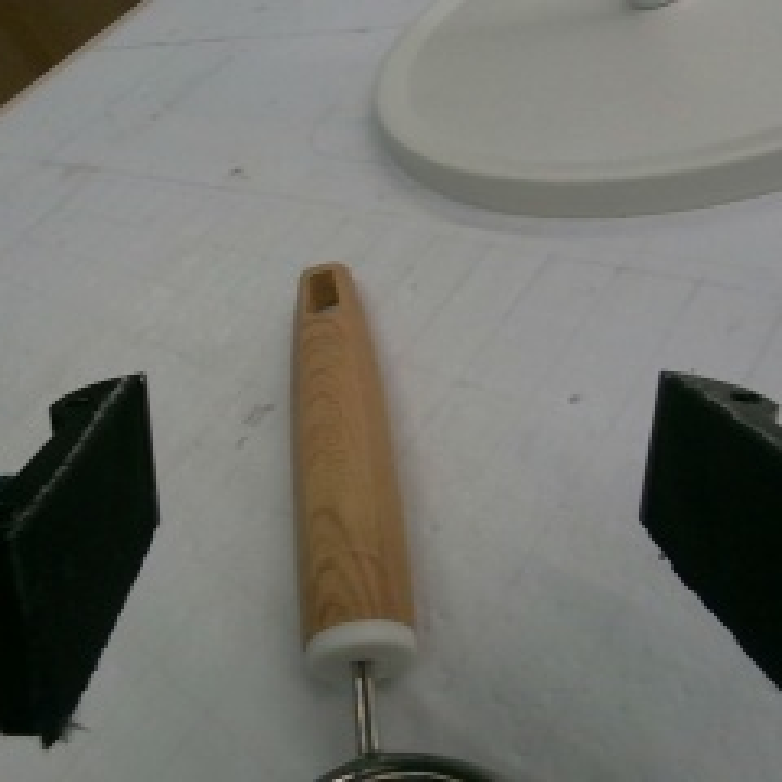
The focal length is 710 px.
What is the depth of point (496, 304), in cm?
18.9
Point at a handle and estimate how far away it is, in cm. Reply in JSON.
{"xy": [353, 535], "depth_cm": 13.6}
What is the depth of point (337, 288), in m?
0.203
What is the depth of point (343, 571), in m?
0.131
